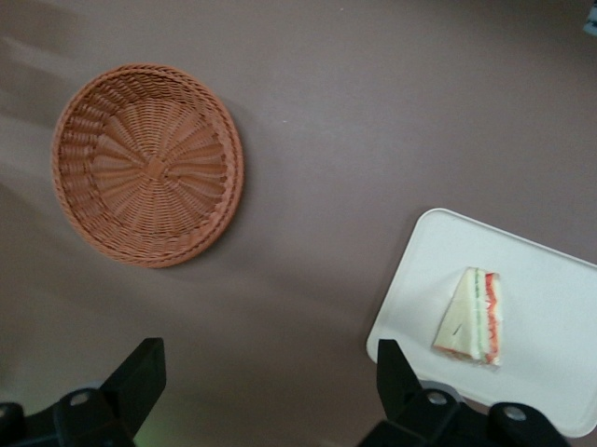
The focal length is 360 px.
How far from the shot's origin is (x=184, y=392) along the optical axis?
0.618 meters

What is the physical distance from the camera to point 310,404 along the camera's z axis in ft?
1.976

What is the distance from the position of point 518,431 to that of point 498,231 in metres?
0.518

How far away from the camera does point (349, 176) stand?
55.7 centimetres

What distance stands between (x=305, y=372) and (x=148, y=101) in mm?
498

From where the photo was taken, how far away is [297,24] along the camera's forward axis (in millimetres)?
539

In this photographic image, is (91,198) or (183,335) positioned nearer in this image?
(91,198)

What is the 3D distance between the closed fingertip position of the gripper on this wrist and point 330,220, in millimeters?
412

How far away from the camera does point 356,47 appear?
53.5cm

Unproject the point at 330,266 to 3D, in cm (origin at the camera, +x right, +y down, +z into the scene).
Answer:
(4.7, 6.1, 57.5)

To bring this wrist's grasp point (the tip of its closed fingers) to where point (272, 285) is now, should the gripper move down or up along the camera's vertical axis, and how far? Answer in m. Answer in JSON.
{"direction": "down", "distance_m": 0.040}

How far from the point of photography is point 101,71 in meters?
0.570

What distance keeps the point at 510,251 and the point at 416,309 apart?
0.167m

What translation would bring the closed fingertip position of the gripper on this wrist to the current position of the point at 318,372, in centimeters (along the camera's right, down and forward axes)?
(4.1, 18.5, 43.2)

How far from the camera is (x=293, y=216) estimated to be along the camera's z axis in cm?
57.0

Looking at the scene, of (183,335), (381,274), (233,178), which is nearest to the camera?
(233,178)

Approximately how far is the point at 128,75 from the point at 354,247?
0.417 m

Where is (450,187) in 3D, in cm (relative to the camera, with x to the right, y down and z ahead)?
(22.6, -6.2, 54.6)

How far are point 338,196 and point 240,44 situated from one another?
0.903ft

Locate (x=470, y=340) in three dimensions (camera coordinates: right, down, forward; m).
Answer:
(0.231, 0.153, 0.490)

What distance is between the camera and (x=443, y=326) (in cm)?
56.4

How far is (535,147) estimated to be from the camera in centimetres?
53.0

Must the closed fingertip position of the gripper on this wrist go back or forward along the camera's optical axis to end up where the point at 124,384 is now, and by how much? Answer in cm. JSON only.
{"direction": "back", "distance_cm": 5.0}

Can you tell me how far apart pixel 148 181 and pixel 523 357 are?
2.136 feet

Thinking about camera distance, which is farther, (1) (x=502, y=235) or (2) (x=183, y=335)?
(2) (x=183, y=335)

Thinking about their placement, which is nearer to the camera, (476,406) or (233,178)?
(233,178)

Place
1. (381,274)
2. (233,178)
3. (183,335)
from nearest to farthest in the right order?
1. (233,178)
2. (381,274)
3. (183,335)
